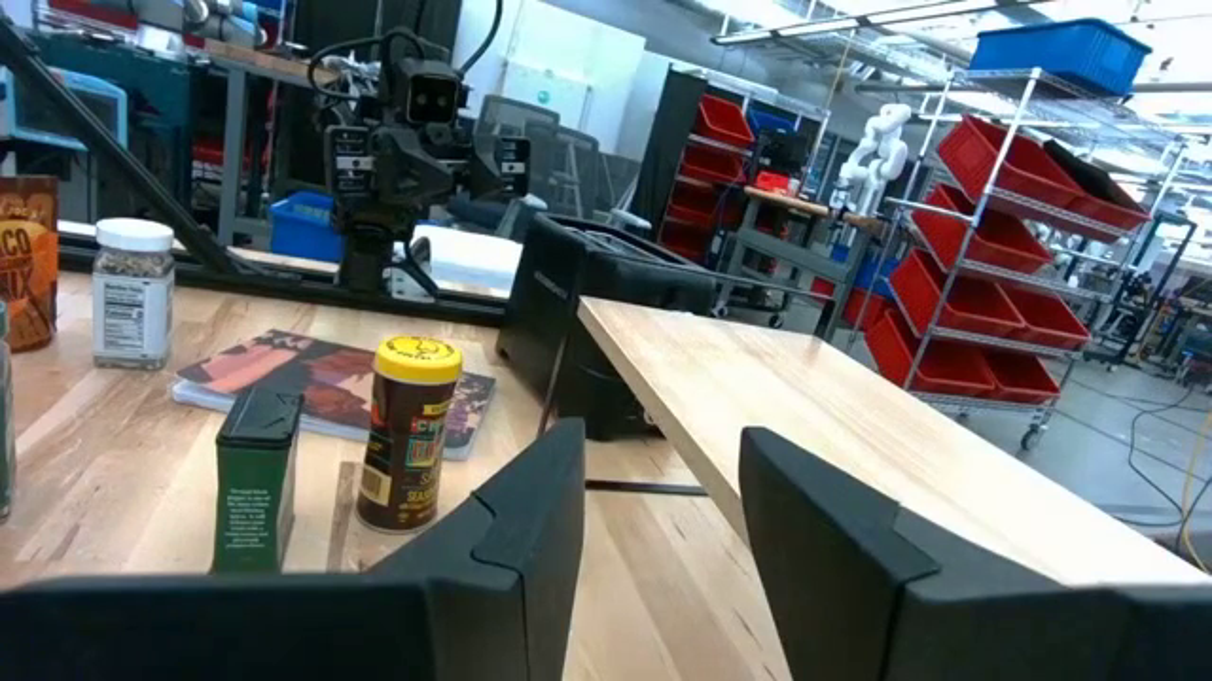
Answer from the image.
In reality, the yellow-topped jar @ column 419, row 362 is 1.6 inches wide.
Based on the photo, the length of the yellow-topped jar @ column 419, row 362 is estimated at 4.6 inches.
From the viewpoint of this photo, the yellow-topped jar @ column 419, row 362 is 13.2 inches away.
